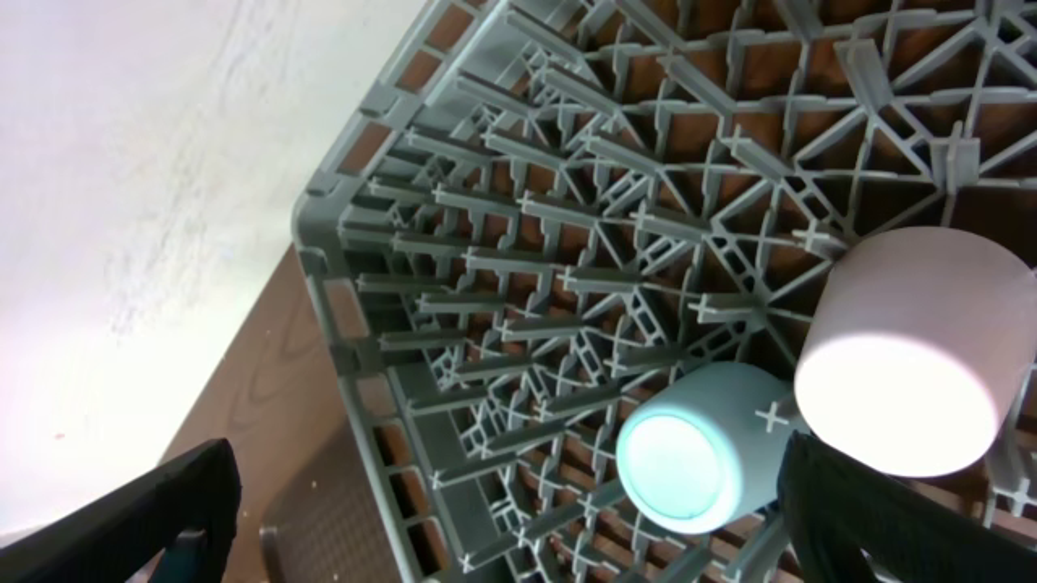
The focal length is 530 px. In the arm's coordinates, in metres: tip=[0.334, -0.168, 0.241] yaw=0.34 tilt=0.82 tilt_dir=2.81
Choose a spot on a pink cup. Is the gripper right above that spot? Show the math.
Pink cup: at (919, 348)
Where the gripper would land: (808, 370)
Error right in the image ≈ 0.053 m
Error up in the image ≈ 0.020 m
Image right, in the arm's axes = (cos(yaw), sin(yaw)) = (cos(0.34), sin(0.34)) = (0.943, 0.333)
Image up, in the arm's axes = (-sin(yaw), cos(yaw)) = (-0.333, 0.943)
Move = error right * image right + error up * image up = 0.053 * (0.943, 0.333) + 0.020 * (-0.333, 0.943) = (0.043, 0.037) m
Goal = tip + move = (0.334, -0.168) + (0.043, 0.037) = (0.377, -0.131) m
Length of the move = sqrt(0.043^2 + 0.037^2) = 0.057 m
Lined up (within 0.02 m)? 0.057 >= 0.02, so no
